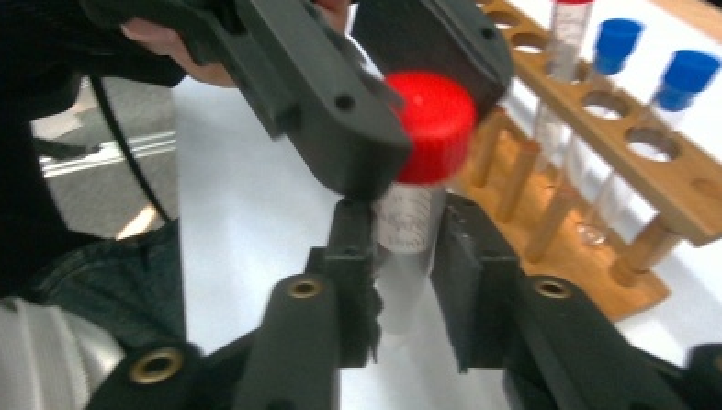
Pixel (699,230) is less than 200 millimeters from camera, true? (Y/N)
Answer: Y
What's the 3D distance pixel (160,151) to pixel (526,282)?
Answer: roughly 1355 millimeters
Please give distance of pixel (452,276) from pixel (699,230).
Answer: roughly 124 millimeters
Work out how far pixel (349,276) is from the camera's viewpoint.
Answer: roughly 72 millimeters
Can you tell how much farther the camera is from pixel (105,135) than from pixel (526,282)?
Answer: roughly 1232 millimeters
